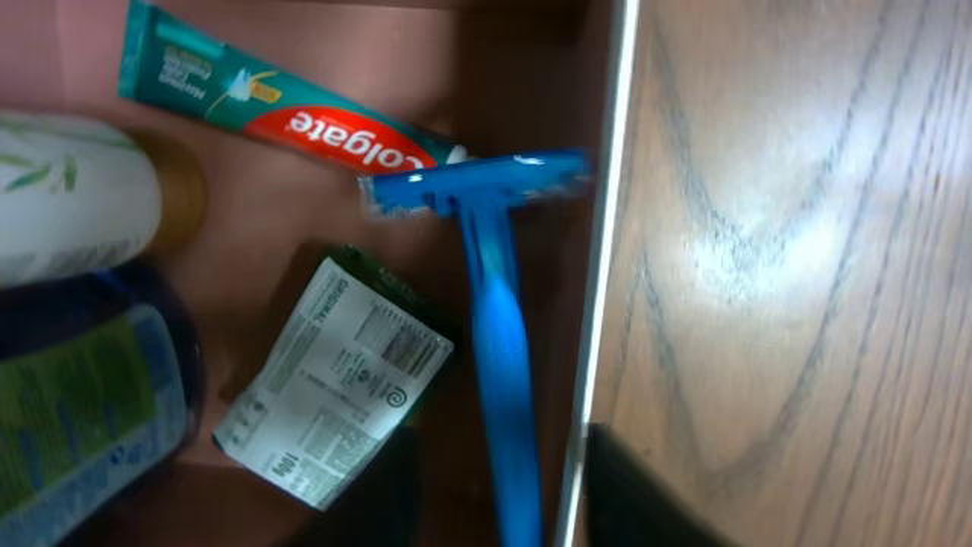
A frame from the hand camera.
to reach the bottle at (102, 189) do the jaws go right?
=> no
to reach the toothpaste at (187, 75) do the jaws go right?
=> no
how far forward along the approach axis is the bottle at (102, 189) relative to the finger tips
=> 2.4 inches
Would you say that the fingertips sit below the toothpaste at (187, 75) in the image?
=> yes
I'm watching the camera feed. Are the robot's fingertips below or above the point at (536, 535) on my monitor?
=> above
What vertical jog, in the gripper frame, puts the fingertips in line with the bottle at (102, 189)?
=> up: 1.3 inches
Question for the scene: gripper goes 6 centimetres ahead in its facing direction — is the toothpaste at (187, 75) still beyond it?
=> yes
